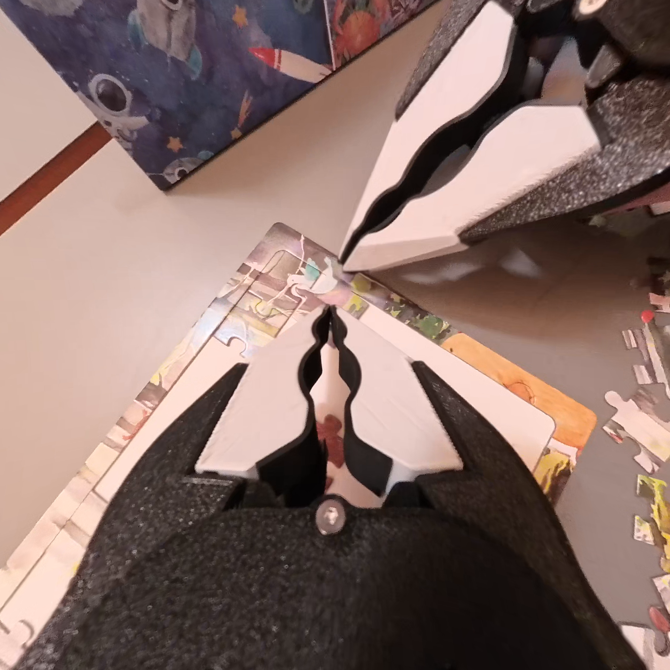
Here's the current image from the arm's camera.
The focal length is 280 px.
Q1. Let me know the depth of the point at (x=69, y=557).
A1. 0.143 m

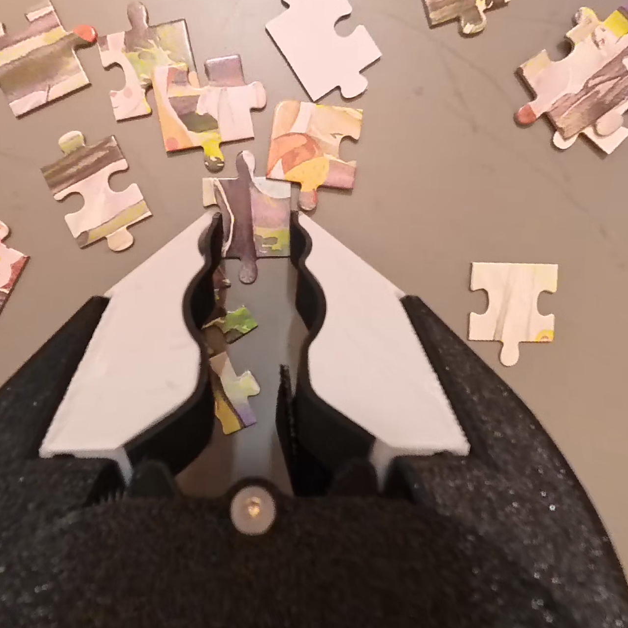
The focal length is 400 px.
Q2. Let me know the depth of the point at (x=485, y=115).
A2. 0.156 m

